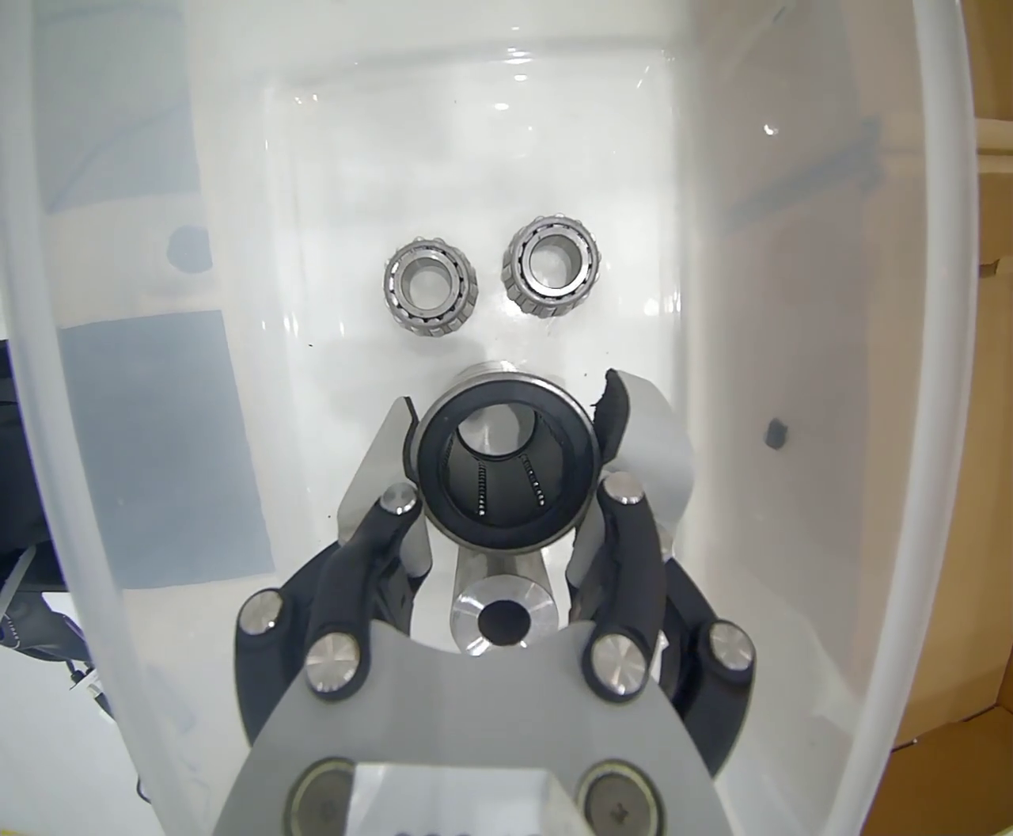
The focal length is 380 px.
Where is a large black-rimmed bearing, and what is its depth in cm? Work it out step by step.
Location: (465, 506)
Endpoints: (480, 375), (533, 549)
Apparent span = sqrt((533 - 480)**2 + (549 - 375)**2) = 182 px
Real span ~ 5.0 cm
Depth = focal length * real span / apparent span = 380 * 5.0 / 182 = 10.4 cm
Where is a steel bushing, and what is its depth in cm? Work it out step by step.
Location: (550, 262)
Endpoints: (514, 301), (587, 229)
Apparent span = sqrt((587 - 514)**2 + (301 - 229)**2) = 103 px
Real span ~ 3.9 cm
Depth = focal length * real span / apparent span = 380 * 3.9 / 103 = 14.4 cm
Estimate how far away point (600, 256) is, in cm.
14.4
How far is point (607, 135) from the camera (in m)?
0.149
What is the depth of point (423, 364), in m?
0.164
